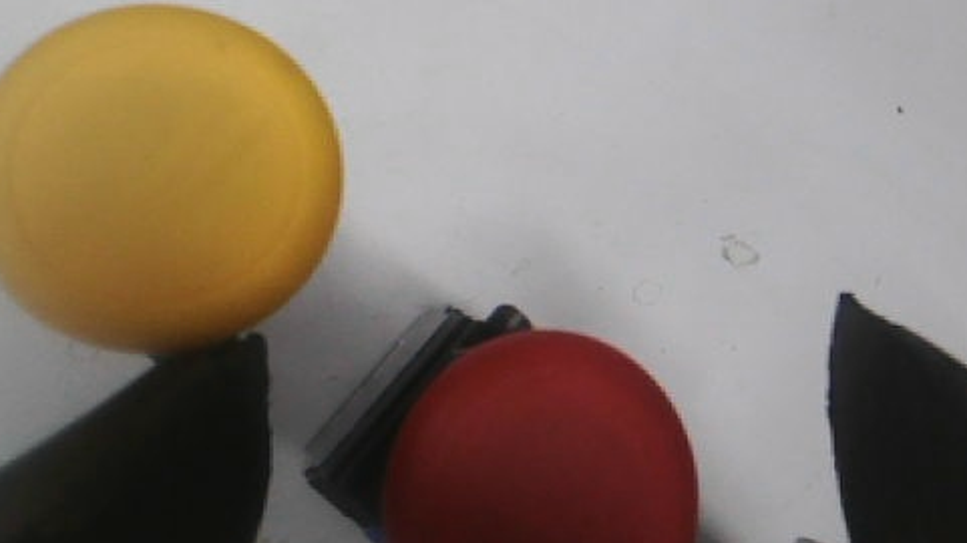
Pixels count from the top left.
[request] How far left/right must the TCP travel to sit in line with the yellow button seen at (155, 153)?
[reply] left: 1.6 in
